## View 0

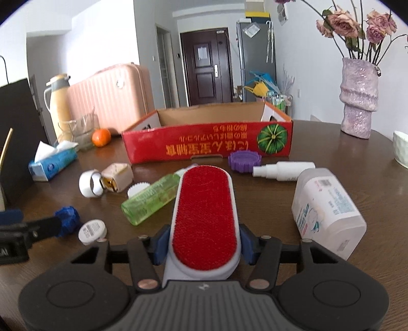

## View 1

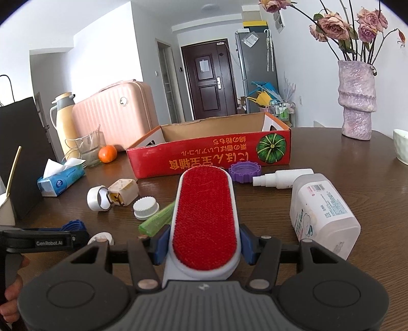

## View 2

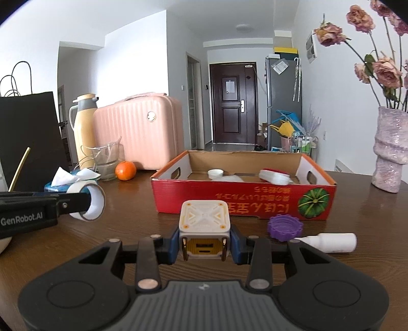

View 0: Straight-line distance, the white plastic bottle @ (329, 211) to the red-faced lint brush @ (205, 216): 9.7 centimetres.
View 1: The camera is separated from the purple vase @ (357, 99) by 36.4 centimetres.
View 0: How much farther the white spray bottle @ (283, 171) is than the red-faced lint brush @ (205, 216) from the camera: 12.2 centimetres.
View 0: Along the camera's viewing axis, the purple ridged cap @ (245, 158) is 30.0 centimetres out.
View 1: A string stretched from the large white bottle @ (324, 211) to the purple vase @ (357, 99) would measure 48.5 centimetres.
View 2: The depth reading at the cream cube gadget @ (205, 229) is 12.6 centimetres.
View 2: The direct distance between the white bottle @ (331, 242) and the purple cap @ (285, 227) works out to 7.5 centimetres.
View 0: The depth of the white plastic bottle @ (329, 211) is 12.3 centimetres.
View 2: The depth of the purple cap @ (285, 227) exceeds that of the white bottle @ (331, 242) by 5.0 centimetres.
